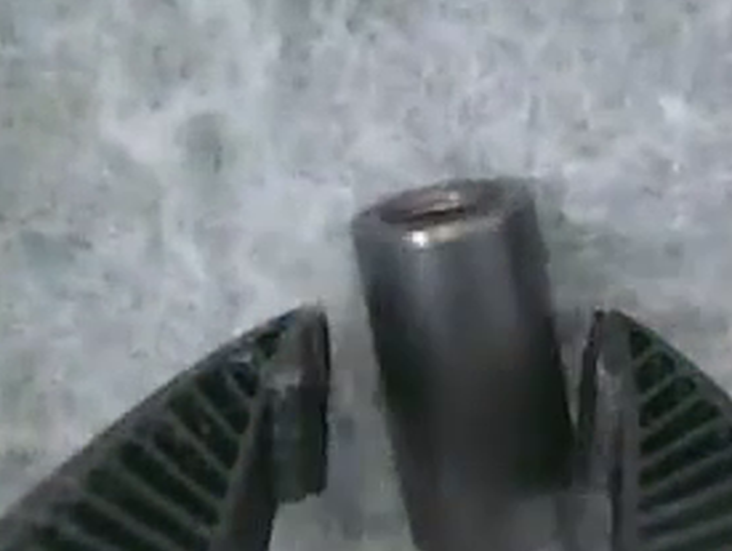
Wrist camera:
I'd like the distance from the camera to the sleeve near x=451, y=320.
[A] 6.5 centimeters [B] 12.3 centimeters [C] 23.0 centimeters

[B] 12.3 centimeters

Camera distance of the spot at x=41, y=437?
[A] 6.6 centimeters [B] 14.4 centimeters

[B] 14.4 centimeters

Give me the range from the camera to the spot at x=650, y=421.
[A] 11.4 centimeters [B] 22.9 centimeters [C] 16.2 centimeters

[A] 11.4 centimeters

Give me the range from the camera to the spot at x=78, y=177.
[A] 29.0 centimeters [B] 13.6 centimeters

[B] 13.6 centimeters

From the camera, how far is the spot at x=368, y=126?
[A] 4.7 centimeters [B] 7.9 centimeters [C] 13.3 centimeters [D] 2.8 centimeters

[C] 13.3 centimeters

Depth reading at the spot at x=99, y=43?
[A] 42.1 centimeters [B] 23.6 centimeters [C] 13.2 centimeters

[C] 13.2 centimeters

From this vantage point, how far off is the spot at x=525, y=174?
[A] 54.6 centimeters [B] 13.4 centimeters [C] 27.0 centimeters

[B] 13.4 centimeters

